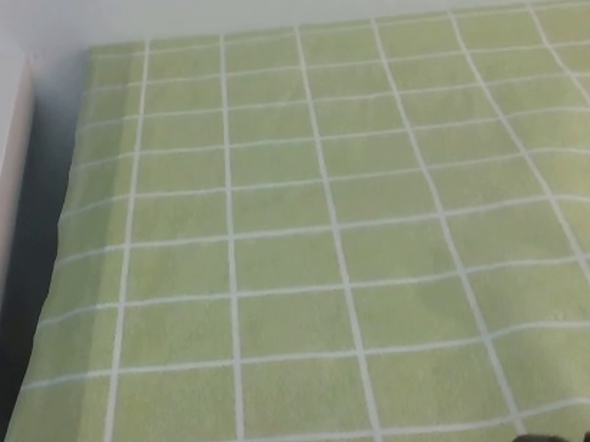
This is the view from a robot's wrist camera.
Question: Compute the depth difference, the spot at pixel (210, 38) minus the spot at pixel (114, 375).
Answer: roughly 0.243 m

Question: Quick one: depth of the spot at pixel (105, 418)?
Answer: roughly 0.317 m

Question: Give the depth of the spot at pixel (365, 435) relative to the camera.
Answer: roughly 0.306 m

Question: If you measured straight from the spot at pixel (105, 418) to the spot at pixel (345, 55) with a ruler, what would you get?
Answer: roughly 0.306 m

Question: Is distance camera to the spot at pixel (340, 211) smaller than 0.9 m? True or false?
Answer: true

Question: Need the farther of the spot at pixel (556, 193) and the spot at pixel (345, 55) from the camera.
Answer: the spot at pixel (345, 55)

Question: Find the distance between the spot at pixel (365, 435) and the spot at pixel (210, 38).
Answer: roughly 0.347 m

